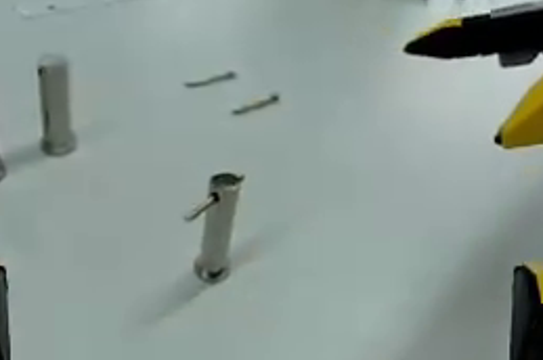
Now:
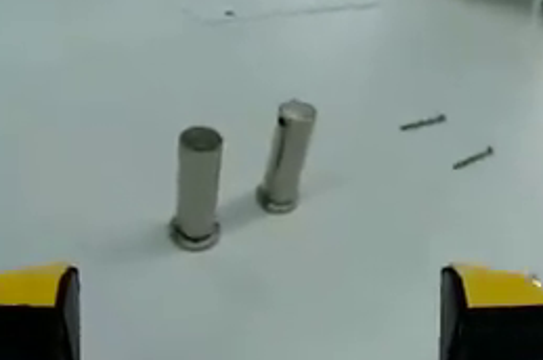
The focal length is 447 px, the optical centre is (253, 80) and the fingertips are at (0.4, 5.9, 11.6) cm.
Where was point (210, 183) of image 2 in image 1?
out of view
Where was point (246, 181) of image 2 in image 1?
[35, 134]
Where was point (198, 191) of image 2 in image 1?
out of view
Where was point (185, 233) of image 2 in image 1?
out of view
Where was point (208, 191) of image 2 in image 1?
out of view
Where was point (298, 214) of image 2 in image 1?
[76, 156]
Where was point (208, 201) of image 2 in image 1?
out of view
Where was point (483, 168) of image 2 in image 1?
[265, 113]
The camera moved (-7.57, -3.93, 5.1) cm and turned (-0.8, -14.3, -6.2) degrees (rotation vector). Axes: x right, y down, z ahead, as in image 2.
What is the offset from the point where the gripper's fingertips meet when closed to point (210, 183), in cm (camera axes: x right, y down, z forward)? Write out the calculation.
Same point in image 1: out of view, so can't triangulate
Depth ≈ 19.8 cm
Right of the camera = (x - centre x) * depth / focal length = (210 - 253) * 19.8 / 447 = -1.9 cm
Down from the camera = (y - centre y) * depth / focal length = (183 - 80) * 19.8 / 447 = 4.6 cm
From the fingertips = (right, down, depth) - fingertips = (-1.9, 4.6, 19.8) - (0.4, 5.9, 11.6) = (-2.3, -1.3, 8.2) cm
Is that point where the fingertips would close? no
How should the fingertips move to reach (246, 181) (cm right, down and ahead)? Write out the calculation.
Same point in image 1: (35, 134)
Lens distortion: too large to triangulate
Depth ≈ 26.2 cm
Right of the camera = (x - centre x) * depth / focal length = (246 - 253) * 26.2 / 447 = -0.4 cm
Down from the camera = (y - centre y) * depth / focal length = (181 - 80) * 26.2 / 447 = 5.9 cm
From the fingertips = (right, down, depth) - fingertips = (-0.4, 5.9, 26.2) - (0.4, 5.9, 11.6) = (-0.8, 0.0, 14.6) cm
Is that point where the fingertips would close? no
